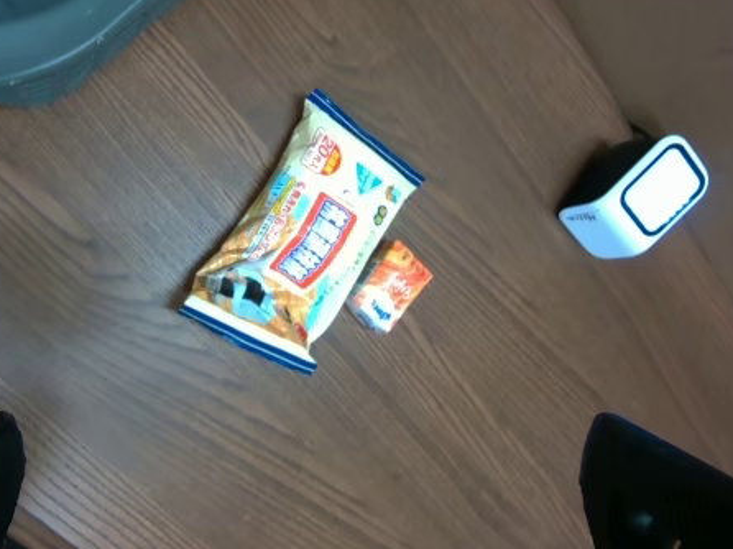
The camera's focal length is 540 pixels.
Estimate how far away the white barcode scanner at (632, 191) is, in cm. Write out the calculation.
Real size ≈ 10.4 cm
Edge pixels: (600, 157), (668, 229)
Apparent size = √((668 − 600)² + (229 − 157)²) = 99 px
Distance from the camera = focal length × real size ÷ apparent size = 540 × 10.4 ÷ 99 = 56.7 cm
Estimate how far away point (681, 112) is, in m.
0.59
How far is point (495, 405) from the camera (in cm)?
58.0
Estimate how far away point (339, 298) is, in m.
0.48
